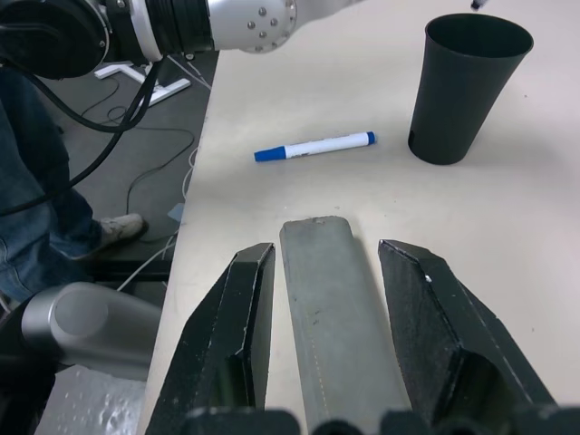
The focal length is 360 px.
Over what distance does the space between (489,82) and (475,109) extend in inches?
1.01

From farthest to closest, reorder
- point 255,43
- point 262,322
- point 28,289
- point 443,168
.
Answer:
point 28,289 > point 443,168 > point 255,43 > point 262,322

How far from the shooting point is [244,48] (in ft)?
0.881

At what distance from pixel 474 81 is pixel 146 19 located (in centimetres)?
23.9

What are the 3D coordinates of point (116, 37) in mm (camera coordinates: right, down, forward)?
(-113, -122, 237)

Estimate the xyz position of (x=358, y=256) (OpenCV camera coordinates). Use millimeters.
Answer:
(55, 27, 268)

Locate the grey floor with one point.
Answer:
[137,146]

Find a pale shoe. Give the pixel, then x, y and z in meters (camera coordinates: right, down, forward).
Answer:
[113, 232], at (-0.495, 0.038, 1.032)

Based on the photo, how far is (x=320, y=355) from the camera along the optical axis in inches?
8.66

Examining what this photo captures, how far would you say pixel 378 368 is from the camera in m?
0.216

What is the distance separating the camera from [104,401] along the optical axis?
0.848 m

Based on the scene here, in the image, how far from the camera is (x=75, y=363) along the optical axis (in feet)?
1.264

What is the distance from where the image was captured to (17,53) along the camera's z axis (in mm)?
219

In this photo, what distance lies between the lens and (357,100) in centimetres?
40.7

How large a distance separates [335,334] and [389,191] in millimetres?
148

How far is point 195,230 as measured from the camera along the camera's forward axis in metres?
0.310

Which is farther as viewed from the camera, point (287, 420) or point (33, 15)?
point (33, 15)

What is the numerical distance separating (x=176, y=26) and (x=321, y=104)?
0.661 ft
